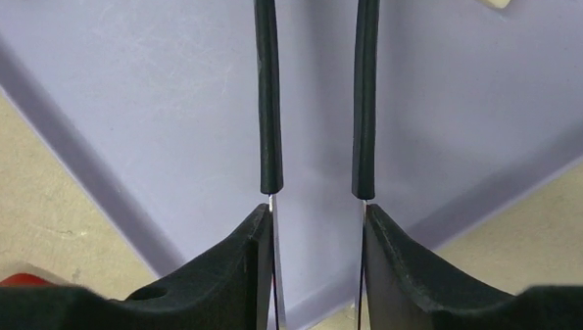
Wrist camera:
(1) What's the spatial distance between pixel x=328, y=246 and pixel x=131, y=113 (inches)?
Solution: 4.0 in
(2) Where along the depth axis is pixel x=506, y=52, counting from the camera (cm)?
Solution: 16.2 cm
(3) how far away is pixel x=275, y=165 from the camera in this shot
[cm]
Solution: 13.2 cm
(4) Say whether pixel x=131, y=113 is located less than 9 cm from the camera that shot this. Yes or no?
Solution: no
